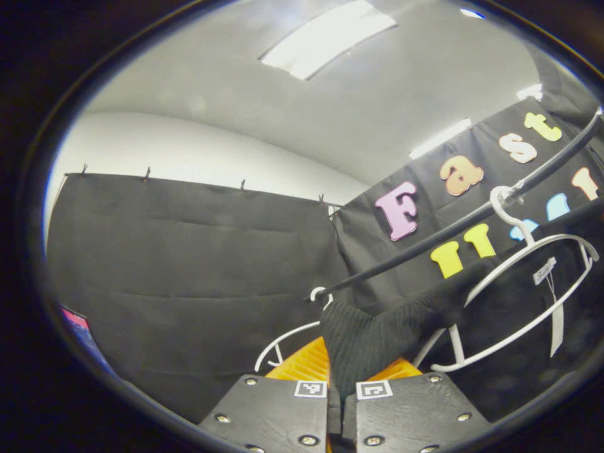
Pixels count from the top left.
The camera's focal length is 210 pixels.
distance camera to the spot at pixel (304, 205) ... 1.409 m
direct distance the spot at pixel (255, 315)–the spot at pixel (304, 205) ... 0.899 m
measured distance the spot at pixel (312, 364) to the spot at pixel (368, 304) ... 1.070 m
